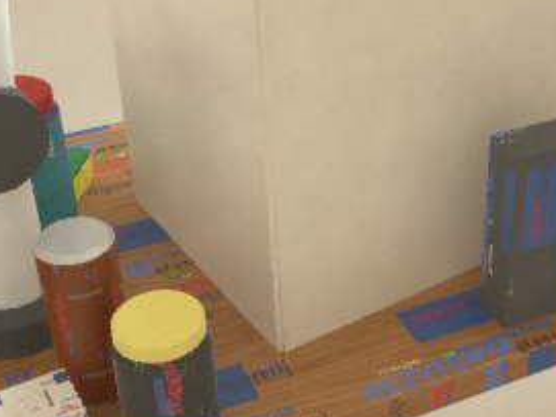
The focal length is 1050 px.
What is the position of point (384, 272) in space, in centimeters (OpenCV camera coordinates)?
(8.5, 5.1, 83.2)

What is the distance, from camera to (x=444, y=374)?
0.781m

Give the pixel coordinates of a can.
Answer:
(81, 302)

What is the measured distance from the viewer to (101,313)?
0.734m

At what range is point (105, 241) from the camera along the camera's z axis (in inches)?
28.32

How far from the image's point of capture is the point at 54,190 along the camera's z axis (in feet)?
2.943

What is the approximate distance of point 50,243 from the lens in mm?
719

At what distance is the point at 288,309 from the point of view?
0.795m

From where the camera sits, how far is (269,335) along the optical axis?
0.820 metres

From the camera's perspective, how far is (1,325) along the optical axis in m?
0.811
